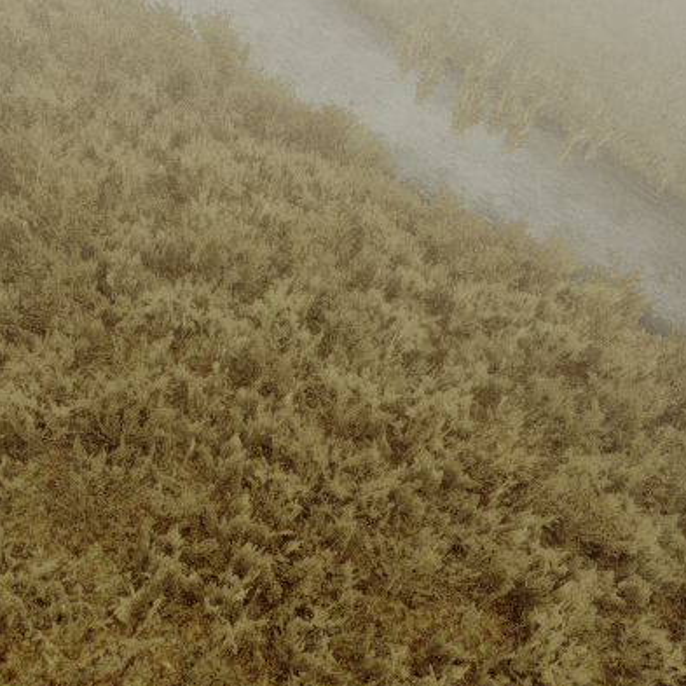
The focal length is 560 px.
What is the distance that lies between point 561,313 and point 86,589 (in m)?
5.64

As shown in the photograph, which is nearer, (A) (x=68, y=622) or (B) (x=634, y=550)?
(A) (x=68, y=622)

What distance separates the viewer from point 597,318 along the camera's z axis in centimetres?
655

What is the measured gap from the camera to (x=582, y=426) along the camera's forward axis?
5.31 m

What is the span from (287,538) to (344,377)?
1.26 metres

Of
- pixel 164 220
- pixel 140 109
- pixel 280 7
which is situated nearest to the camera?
pixel 164 220

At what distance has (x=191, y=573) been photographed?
3237 mm

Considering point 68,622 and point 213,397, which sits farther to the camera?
point 213,397

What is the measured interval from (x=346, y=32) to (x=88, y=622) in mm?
11927

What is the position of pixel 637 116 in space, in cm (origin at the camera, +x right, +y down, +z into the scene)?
(595, -451, 1245)

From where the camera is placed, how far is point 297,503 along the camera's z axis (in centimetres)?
405

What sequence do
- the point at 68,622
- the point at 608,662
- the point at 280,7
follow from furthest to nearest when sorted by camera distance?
the point at 280,7 → the point at 608,662 → the point at 68,622

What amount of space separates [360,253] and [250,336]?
6.65 feet

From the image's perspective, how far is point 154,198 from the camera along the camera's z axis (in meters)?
5.60

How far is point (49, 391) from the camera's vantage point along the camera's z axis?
3.75m

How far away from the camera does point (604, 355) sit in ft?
20.4

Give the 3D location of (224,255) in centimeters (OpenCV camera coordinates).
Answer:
(-104, -72, 486)

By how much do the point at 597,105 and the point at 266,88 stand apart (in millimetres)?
8122

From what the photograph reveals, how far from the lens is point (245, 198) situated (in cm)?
600

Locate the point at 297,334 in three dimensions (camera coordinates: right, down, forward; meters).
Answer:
(-0.40, -0.05, 4.71)

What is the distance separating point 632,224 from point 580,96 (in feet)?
11.9

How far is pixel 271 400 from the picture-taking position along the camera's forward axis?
4.27 meters

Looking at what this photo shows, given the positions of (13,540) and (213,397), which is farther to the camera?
(213,397)
